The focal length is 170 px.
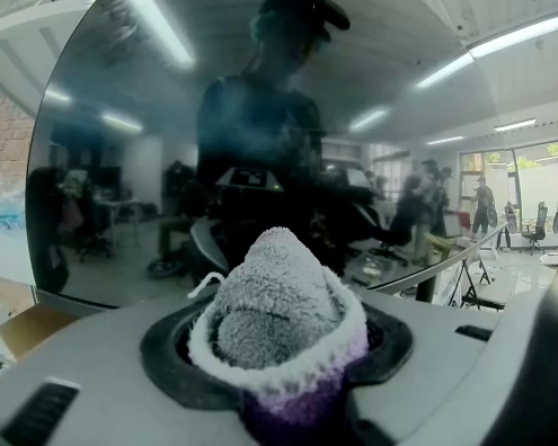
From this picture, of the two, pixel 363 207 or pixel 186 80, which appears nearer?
pixel 186 80

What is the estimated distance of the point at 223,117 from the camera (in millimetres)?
90

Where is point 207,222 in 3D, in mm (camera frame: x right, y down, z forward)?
(-49, 0, 114)

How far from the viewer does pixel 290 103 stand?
99 millimetres

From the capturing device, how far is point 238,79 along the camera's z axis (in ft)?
0.283

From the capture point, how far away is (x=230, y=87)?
0.086 m

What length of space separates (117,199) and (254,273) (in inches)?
3.69

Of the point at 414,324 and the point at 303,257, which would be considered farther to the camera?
the point at 303,257

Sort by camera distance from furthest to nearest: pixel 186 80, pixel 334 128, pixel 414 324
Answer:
pixel 334 128, pixel 186 80, pixel 414 324

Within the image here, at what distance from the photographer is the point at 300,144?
107 mm

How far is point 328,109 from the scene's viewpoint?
10.8 centimetres

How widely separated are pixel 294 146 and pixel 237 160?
39 millimetres

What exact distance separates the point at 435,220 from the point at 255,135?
8.67 inches

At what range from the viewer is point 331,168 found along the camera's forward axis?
11.7 centimetres

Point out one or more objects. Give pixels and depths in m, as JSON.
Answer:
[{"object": "fluffy grey-purple cloth", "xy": [276, 293], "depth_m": 0.066}]

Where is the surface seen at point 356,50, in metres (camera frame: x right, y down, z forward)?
(0.075, -0.159, 0.103)

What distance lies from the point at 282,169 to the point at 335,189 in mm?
43

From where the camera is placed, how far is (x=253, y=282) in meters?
0.071
